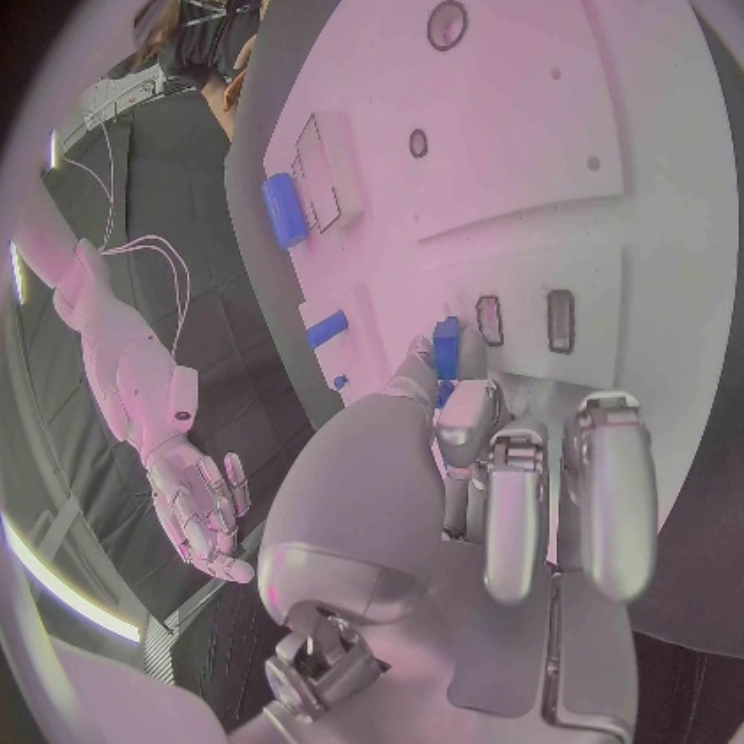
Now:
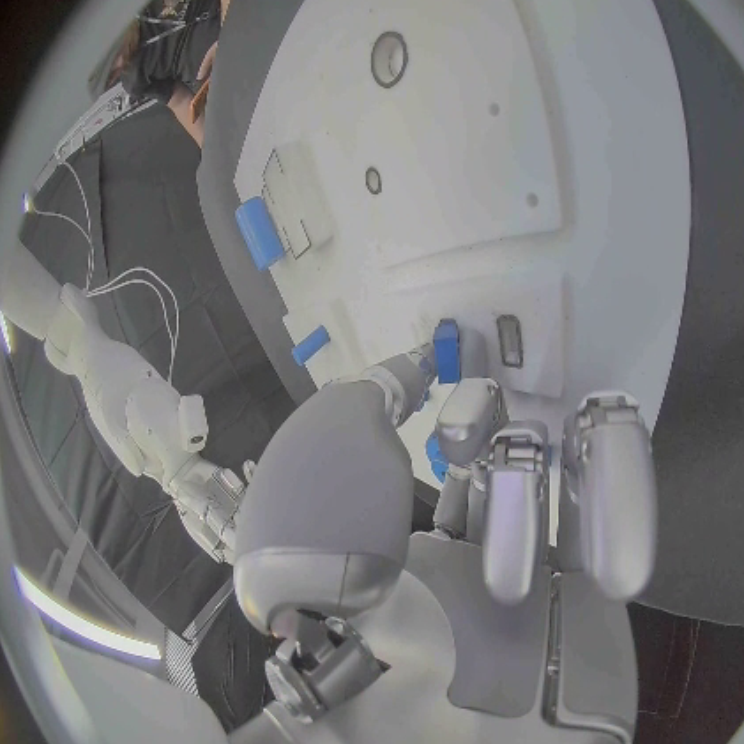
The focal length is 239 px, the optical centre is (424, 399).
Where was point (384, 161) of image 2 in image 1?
[432, 124]
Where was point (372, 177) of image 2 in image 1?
[416, 140]
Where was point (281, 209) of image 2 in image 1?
[312, 180]
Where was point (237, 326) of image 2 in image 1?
[251, 321]
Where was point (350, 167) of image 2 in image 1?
[393, 131]
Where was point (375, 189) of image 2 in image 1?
[419, 153]
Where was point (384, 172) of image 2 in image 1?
[431, 134]
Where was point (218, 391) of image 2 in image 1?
[222, 383]
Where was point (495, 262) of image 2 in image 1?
[547, 233]
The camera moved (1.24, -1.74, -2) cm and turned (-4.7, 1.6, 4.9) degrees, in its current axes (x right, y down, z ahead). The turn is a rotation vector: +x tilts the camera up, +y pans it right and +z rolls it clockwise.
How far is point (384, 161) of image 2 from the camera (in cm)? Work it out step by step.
In image 1: (432, 124)
Lens distortion: too large to triangulate
Depth ≈ 9.8 cm
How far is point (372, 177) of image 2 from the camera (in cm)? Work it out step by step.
In image 1: (416, 140)
Lens distortion: too large to triangulate
Depth ≈ 10.7 cm
